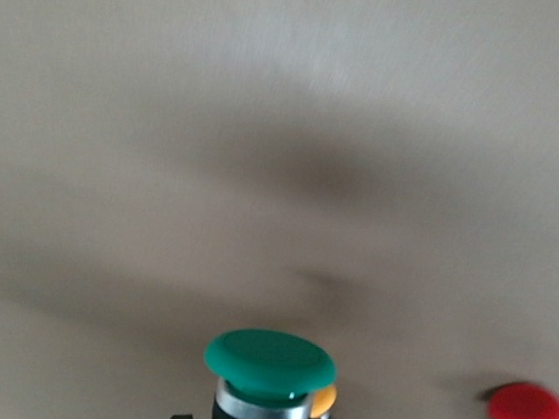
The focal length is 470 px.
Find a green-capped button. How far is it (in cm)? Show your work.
Position in the image: (270, 364)
Edge pixels: (204, 355), (336, 375)
Span in the image = sqrt((336 - 204)^2 + (375 - 355)^2) = 134 px
Real span ≈ 4.1 cm
Depth = focal length * real span / span in the image = 470 * 4.1 / 134 = 14.4 cm
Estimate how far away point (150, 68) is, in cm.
23.2
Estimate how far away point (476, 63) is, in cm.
21.7
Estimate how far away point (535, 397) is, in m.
0.260
